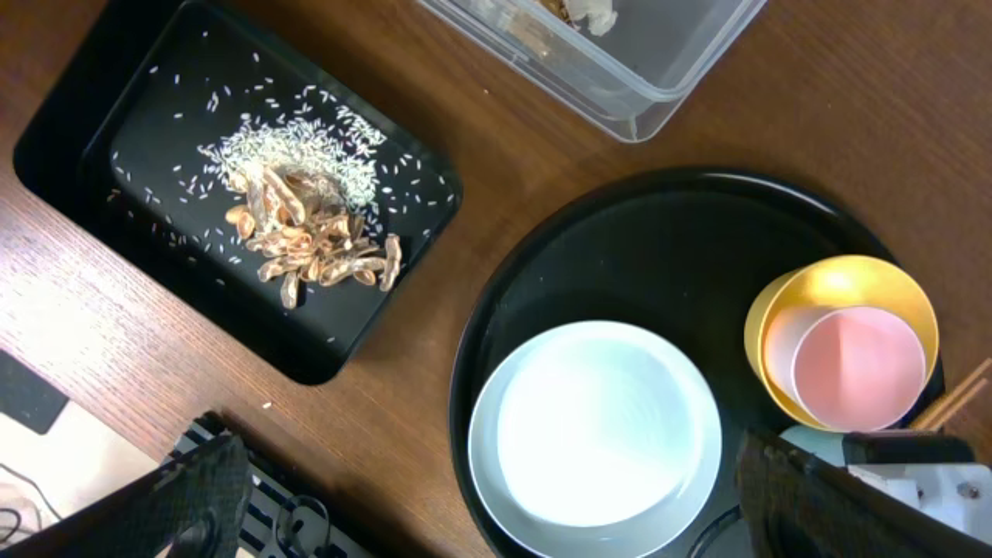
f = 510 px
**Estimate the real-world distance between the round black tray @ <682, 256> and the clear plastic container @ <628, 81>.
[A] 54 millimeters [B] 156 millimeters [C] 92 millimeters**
[B] 156 millimeters

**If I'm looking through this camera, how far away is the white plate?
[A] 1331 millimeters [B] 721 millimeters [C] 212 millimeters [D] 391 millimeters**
[D] 391 millimeters

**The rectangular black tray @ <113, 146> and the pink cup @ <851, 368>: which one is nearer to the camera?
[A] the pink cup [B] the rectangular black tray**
[A] the pink cup

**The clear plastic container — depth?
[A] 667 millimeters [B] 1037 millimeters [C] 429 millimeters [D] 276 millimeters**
[D] 276 millimeters

